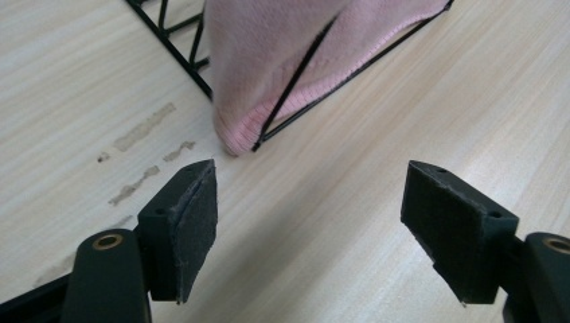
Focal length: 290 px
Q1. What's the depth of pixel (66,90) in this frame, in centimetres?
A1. 17 centimetres

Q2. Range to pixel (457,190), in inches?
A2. 3 inches

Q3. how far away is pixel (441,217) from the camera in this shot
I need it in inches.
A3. 3 inches

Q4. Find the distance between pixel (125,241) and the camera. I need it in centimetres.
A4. 7 centimetres

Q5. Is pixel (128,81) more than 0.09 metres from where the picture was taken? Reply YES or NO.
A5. YES

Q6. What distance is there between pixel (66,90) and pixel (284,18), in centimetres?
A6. 15 centimetres

